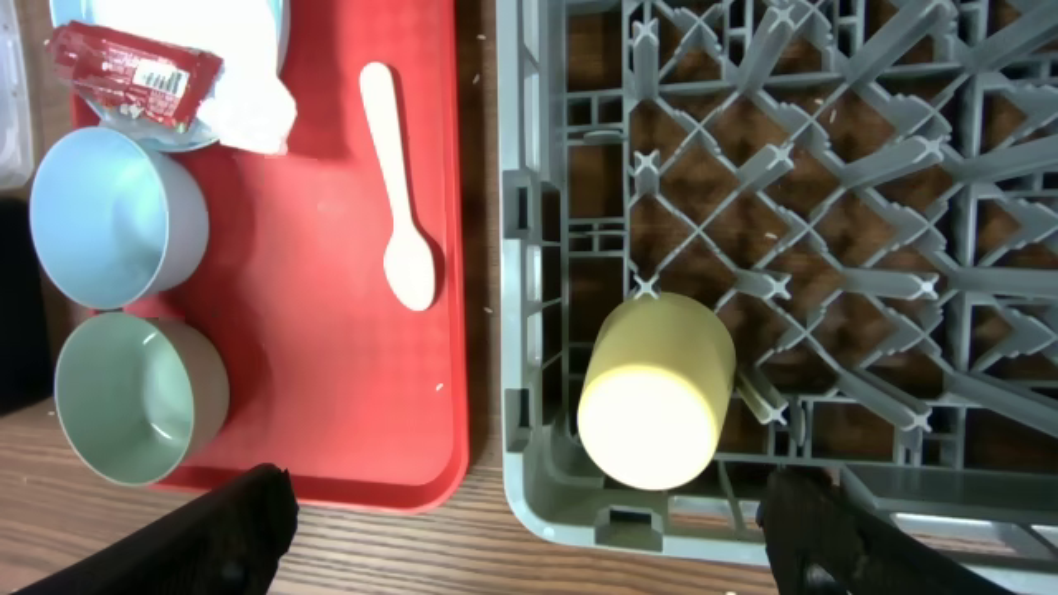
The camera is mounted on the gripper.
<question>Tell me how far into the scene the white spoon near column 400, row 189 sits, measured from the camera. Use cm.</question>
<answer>34.1 centimeters</answer>
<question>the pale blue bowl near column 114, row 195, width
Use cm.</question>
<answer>11.9 centimeters</answer>
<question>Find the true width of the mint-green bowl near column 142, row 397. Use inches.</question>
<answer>4.5 inches</answer>
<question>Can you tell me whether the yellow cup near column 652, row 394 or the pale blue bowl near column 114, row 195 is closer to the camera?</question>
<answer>the yellow cup</answer>
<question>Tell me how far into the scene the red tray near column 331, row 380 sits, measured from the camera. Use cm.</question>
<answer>37.0 centimeters</answer>
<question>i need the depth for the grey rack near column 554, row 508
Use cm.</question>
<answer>25.0 centimeters</answer>
